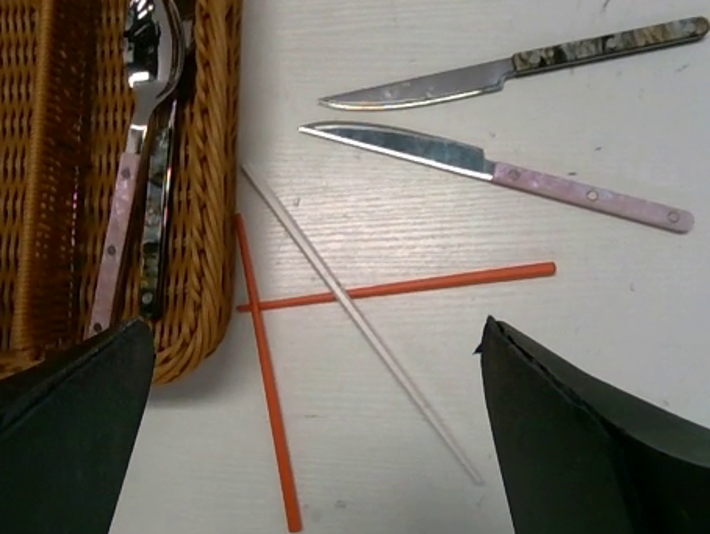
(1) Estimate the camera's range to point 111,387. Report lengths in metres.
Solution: 0.123
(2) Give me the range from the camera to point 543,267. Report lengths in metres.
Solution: 0.355
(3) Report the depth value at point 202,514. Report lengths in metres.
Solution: 0.356
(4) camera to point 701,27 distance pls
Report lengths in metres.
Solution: 0.362
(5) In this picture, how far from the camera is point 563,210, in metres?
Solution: 0.361
